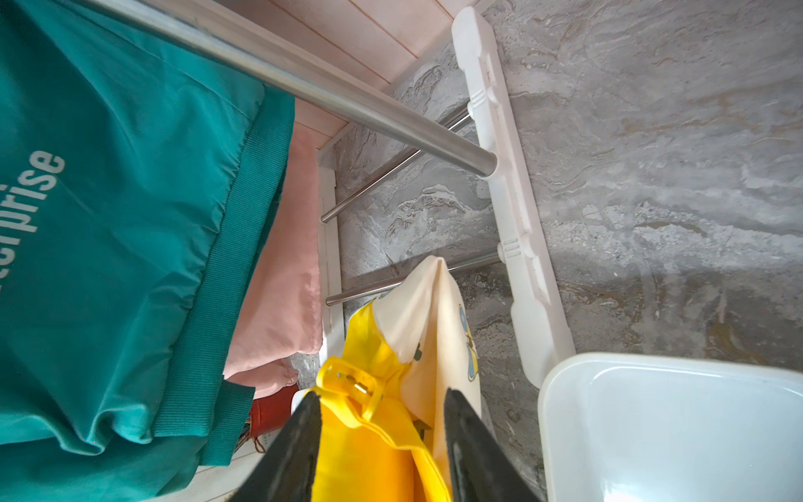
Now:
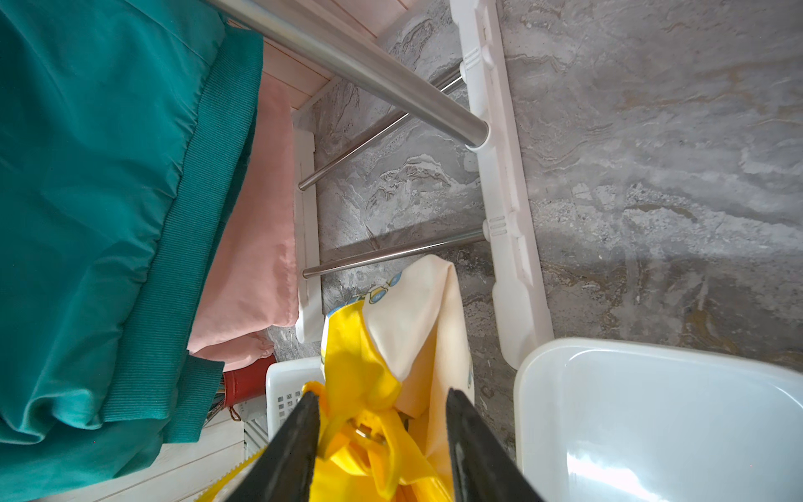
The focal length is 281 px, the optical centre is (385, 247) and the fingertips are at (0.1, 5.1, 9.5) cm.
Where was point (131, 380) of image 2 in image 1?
[179, 398]
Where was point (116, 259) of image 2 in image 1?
[169, 288]
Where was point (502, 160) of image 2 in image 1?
[512, 186]
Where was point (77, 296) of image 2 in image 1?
[137, 321]
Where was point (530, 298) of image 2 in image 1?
[548, 316]
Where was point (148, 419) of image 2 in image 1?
[191, 436]
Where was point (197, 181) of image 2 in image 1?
[237, 218]
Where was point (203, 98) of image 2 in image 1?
[245, 147]
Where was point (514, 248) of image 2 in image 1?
[529, 268]
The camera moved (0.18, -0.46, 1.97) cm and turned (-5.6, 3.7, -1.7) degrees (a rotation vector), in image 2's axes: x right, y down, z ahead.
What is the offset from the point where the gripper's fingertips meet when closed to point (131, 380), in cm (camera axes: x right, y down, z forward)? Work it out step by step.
In image 1: (179, 398)
Lens distortion: small
Without the rotation = (179, 398) rotated by (5.6, -3.7, 1.7) degrees = (156, 364)
Disparity in x = 156 - 131 = 25 px
Pixels from centre = 156 - 385 = -229 px
Depth = (focal length * move right - pixels from centre * move ahead) / disparity = (281 * 0.18 - (-229) * 1.97) / 25 = (50.58 - (-451.13)) / 25 = 501.71 / 25 = 20.1 cm
Right of the camera ≈ -18.2 cm
Down from the camera ≈ 8.9 cm
Offset = (right, down, depth) - fingertips = (-18.2, 8.9, 20.1) - (0.1, 5.1, 9.5) = (-18.3, 3.8, 10.6) cm
Between the fingers? no
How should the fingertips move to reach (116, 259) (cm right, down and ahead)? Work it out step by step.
In image 1: (169, 288)
Lens distortion: small
Without the rotation = (169, 288) rotated by (5.6, -3.7, 1.7) degrees = (140, 255)
Disparity in x = 140 - 116 = 24 px
Pixels from centre = 140 - 385 = -245 px
Depth = (focal length * move right - pixels from centre * move ahead) / disparity = (281 * 0.18 - (-245) * 1.97) / 24 = (50.58 - (-482.65)) / 24 = 533.23 / 24 = 22.2 cm
Right of the camera = (x - centre x) * depth / focal length = (116 - 385) * 22.2 / 281 = -21.3 cm
Down from the camera = (y - centre y) * depth / focal length = (259 - 247) * 22.2 / 281 = 0.9 cm
Offset = (right, down, depth) - fingertips = (-21.3, 0.9, 22.2) - (0.1, 5.1, 9.5) = (-21.4, -4.2, 12.7) cm
Between the fingers? no
